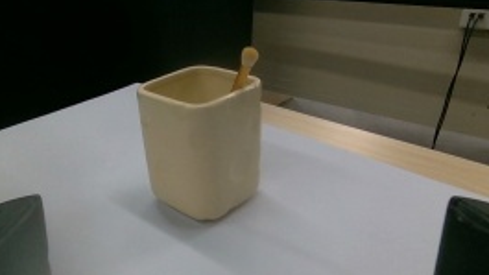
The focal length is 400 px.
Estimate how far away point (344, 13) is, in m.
1.410
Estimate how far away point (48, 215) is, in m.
0.375
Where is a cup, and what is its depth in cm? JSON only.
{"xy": [202, 141], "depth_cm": 30.1}
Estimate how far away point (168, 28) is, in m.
1.132
